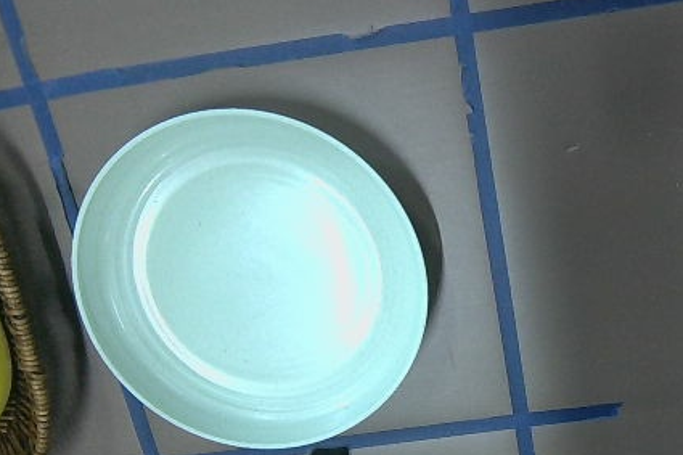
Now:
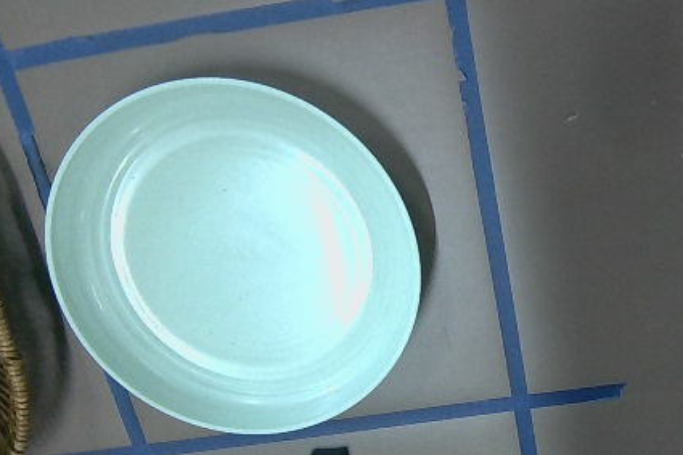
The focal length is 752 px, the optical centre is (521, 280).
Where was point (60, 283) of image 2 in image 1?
[84, 302]
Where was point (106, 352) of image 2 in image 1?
[126, 368]
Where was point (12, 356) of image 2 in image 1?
[35, 370]
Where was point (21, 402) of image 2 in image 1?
[42, 415]
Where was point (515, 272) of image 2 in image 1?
[517, 295]
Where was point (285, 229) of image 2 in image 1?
[299, 251]
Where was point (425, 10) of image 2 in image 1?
[436, 47]
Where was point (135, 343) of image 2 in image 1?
[153, 359]
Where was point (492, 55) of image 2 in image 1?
[498, 90]
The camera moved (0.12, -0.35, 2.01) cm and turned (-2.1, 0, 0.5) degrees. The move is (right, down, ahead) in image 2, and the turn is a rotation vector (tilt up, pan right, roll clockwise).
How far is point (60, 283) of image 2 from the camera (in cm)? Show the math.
Same point in image 1: (84, 302)
Lens distortion: small
Without the rotation = (84, 302) rotated by (2.1, 0, -0.5) degrees = (84, 278)
Parallax in x = 84 - 60 = 24 px
Pixels from centre = 84 - 521 = -437 px
Depth = (focal length * move right - pixels from centre * move ahead) / parallax = (752 * 0.12 - (-437) * 2.01) / 24 = (90.24 - (-878.37)) / 24 = 968.61 / 24 = 40.4 cm
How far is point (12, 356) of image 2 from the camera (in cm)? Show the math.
Same point in image 1: (35, 370)
Lens distortion: small
Without the rotation = (35, 370) rotated by (2.1, 0, -0.5) degrees = (38, 346)
Parallax in x = 38 - 12 = 26 px
Pixels from centre = 38 - 521 = -483 px
Depth = (focal length * move right - pixels from centre * move ahead) / parallax = (752 * 0.12 - (-483) * 2.01) / 26 = (90.24 - (-970.83)) / 26 = 1061.07 / 26 = 40.8 cm
